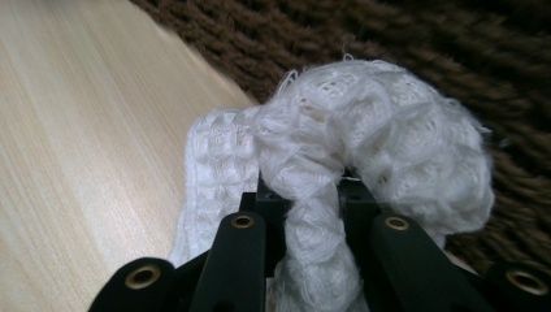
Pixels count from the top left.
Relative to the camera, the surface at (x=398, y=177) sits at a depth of 0.080 m.
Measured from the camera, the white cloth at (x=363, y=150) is 0.080 m away.
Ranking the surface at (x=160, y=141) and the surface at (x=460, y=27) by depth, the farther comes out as the surface at (x=160, y=141).
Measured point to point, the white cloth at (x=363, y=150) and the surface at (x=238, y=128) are 0.053 m apart.
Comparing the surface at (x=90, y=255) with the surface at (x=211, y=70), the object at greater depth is the surface at (x=211, y=70).
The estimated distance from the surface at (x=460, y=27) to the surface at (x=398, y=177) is 0.039 m.
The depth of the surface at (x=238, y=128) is 0.113 m.
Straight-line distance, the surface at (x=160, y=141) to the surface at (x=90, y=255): 0.058 m.
